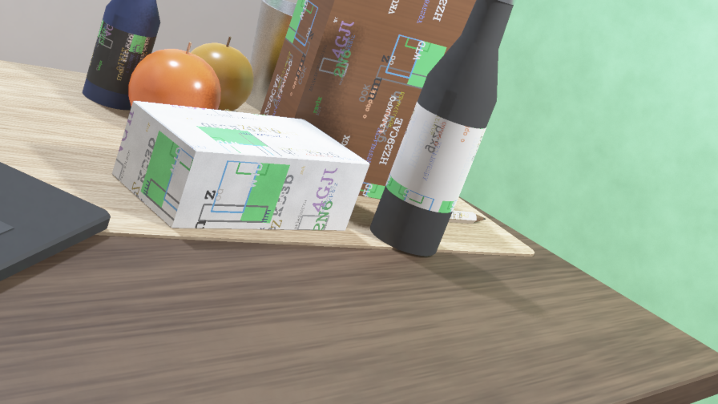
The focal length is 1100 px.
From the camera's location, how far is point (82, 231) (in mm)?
699

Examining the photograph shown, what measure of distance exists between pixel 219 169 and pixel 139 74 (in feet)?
0.655

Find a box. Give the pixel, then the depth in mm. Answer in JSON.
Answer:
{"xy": [236, 170], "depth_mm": 793}

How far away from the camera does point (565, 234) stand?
1.421 m

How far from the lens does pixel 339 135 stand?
3.161ft

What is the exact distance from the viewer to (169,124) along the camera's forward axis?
79.3 cm

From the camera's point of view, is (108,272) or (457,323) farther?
(457,323)

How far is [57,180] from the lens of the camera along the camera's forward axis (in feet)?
2.587

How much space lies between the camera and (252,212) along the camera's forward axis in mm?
823

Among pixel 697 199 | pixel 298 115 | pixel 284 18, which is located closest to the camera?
pixel 298 115

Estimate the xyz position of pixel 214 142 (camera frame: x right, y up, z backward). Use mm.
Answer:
(-104, 43, -791)

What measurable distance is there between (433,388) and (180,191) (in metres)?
0.227

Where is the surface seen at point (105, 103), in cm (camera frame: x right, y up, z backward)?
(-22.7, 8.8, -98.6)

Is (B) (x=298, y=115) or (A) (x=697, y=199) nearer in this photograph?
(B) (x=298, y=115)

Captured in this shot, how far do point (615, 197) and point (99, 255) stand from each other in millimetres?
828

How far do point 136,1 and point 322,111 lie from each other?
191mm

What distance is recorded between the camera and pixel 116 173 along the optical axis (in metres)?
0.831

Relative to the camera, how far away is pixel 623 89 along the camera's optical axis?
4.478ft
